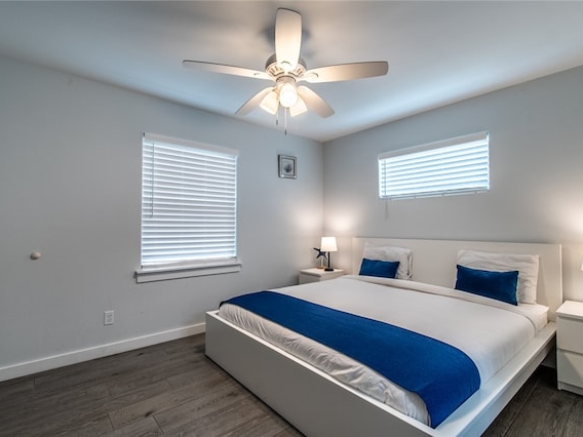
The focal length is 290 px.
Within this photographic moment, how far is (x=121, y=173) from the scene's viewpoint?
2.87 meters

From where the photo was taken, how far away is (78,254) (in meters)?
2.63

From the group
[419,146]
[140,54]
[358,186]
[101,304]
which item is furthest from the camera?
[358,186]

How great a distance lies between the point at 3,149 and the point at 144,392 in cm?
221

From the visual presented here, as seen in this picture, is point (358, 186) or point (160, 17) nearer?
point (160, 17)

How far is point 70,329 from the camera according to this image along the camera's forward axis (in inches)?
102

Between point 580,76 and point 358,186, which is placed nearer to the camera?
point 580,76

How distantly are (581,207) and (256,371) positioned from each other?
9.73 ft

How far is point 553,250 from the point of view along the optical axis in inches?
97.7

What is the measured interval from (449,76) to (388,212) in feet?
5.54

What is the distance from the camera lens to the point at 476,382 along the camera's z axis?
1.49m

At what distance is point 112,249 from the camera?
111 inches

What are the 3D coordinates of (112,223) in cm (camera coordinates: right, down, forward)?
(-172, 5, 281)

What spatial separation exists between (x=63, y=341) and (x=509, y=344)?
3472 millimetres

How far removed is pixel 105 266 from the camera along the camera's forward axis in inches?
109

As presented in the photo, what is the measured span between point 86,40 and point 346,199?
3.34m

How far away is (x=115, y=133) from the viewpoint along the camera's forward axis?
2837 millimetres

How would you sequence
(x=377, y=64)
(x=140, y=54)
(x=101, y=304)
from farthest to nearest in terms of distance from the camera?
(x=101, y=304)
(x=140, y=54)
(x=377, y=64)

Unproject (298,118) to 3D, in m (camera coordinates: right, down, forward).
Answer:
(0.08, -1.25, 3.64)

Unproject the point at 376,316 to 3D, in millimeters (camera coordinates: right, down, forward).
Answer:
(620, 717, 2122)

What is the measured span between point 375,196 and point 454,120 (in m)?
1.26

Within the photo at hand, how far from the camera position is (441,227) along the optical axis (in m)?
3.28

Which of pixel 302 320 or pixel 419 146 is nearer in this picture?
pixel 302 320
